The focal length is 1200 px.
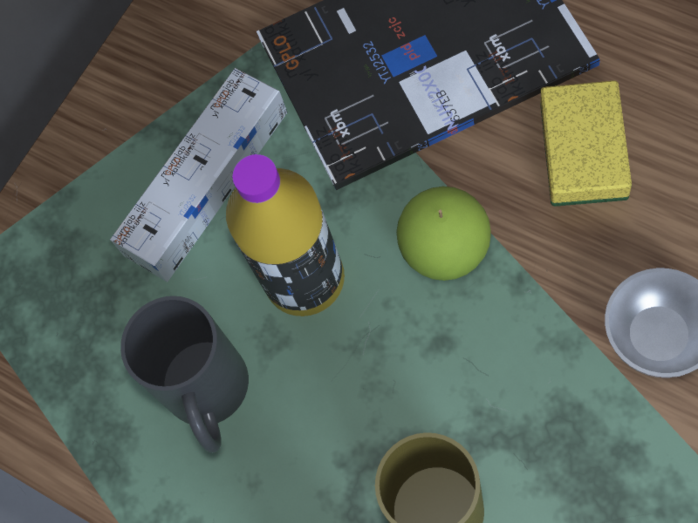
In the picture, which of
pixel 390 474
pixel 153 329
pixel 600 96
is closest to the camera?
pixel 390 474

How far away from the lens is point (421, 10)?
105.2 centimetres

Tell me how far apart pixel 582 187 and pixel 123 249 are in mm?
376

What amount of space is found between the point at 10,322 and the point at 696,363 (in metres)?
0.557

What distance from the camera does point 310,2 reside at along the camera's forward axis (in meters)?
1.083

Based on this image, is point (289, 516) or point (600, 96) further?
point (600, 96)

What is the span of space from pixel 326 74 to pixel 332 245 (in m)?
0.193

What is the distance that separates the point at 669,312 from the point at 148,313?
0.401 meters

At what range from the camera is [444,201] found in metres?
0.922

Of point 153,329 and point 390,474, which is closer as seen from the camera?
point 390,474

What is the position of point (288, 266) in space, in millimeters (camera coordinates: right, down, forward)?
(-44, 3, 871)

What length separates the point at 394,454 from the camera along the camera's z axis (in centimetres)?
82.5

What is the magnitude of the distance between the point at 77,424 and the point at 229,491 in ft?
0.460

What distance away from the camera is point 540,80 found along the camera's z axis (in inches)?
39.83

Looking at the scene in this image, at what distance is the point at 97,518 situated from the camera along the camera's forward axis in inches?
36.92

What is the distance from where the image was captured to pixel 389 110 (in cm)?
102.0

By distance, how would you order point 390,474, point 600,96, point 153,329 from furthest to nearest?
point 600,96 > point 153,329 > point 390,474

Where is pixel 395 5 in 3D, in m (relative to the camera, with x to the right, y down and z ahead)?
(0.041, -0.226, 1.057)

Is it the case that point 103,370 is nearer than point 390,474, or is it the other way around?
point 390,474

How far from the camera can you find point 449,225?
2.998ft

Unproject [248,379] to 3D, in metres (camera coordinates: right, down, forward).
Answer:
(-0.081, 0.095, 0.961)

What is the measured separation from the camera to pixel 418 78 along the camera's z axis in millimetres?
1028

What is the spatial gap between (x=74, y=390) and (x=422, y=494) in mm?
298
